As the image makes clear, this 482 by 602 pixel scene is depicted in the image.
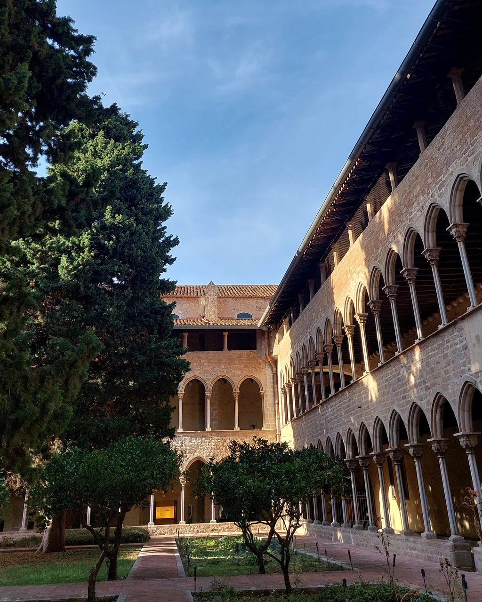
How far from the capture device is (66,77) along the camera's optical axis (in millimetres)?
8602

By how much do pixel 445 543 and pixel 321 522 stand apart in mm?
9922

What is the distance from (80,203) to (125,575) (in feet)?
26.0

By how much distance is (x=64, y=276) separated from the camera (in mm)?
15828

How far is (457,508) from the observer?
52.2 feet

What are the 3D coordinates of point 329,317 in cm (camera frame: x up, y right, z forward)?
(-56, 297, 1780)

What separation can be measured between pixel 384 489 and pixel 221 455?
12497 millimetres

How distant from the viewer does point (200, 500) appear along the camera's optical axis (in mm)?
28266

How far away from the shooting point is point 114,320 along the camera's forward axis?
16.1 meters

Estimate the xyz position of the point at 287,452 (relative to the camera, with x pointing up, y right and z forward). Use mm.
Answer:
(-3069, 937, 10742)

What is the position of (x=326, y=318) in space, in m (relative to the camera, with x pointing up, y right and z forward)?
(-0.60, 2.92, 18.16)

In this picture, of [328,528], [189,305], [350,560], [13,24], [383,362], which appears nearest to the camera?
[13,24]

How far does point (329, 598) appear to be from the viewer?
7383 millimetres

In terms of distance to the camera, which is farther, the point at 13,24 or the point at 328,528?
the point at 328,528

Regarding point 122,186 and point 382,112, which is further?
point 122,186

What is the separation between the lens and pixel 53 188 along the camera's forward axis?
7.79m

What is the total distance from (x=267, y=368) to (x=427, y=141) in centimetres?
1688

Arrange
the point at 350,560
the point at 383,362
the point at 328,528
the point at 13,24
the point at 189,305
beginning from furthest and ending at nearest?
the point at 189,305
the point at 328,528
the point at 383,362
the point at 350,560
the point at 13,24

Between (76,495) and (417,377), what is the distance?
7.38 m

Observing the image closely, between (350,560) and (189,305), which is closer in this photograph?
(350,560)

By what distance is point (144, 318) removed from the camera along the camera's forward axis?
17453 millimetres

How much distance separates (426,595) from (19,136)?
8.73m

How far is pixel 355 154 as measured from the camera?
13031 mm
